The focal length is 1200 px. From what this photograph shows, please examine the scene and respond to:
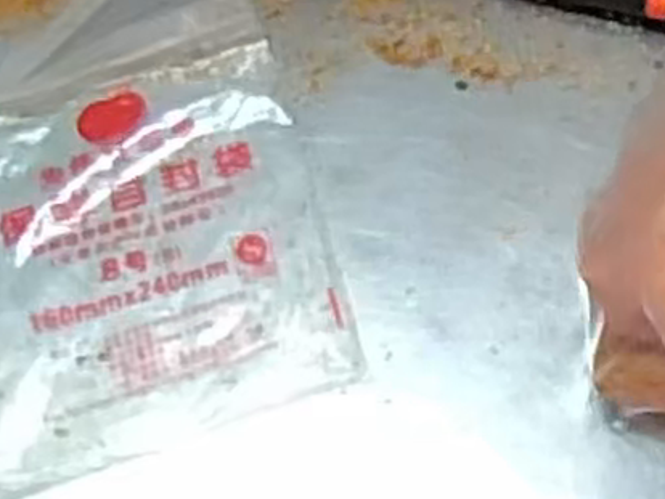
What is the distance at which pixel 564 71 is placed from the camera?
23.68 inches

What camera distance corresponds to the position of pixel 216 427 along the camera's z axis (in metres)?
0.55

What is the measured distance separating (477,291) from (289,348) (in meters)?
0.09

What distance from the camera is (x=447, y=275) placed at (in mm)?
566

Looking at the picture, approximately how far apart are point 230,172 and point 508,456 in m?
0.20

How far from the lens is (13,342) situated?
584mm

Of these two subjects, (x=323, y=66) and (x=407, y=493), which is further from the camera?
(x=323, y=66)

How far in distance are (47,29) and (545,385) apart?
33.1 centimetres

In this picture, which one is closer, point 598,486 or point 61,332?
point 598,486

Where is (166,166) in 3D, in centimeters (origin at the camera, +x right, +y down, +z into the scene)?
(-8.3, -4.3, 61.5)

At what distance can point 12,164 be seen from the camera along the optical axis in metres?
0.63

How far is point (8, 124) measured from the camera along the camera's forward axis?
25.06 inches

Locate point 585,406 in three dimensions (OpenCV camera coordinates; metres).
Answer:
(0.113, 0.070, 0.532)

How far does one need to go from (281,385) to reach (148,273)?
0.297 ft

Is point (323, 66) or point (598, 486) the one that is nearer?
point (598, 486)

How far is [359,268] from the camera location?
0.57 m

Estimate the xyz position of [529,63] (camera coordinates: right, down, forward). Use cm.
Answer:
(10.2, -9.6, 60.9)

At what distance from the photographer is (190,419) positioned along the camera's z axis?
55.4cm

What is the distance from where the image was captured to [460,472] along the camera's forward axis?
1.728ft

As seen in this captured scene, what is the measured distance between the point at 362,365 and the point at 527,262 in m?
0.09

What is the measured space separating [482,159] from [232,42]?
0.15 metres
